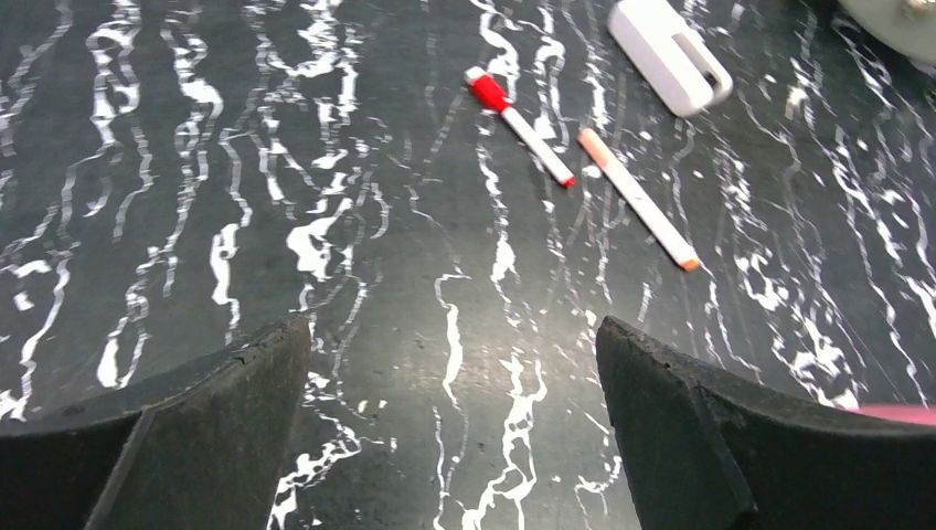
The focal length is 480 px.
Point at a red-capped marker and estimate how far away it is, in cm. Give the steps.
Pixel: (489, 93)
Endpoints: (468, 70), (574, 181)
Size in the image = √((574 − 468)² + (181 − 70)²) = 153 px
Physical size ≈ 11.3 cm
Depth = focal length × physical size ÷ size in the image = 480 × 11.3 ÷ 153 = 35.5 cm
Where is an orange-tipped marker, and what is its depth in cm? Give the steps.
Pixel: (621, 179)
Endpoints: (580, 131), (695, 268)
Size in the image = √((695 − 580)² + (268 − 131)²) = 179 px
Physical size ≈ 12.6 cm
Depth = focal length × physical size ÷ size in the image = 480 × 12.6 ÷ 179 = 33.8 cm
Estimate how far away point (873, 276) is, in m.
0.35
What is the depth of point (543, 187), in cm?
33.8
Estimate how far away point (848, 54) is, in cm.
41.6
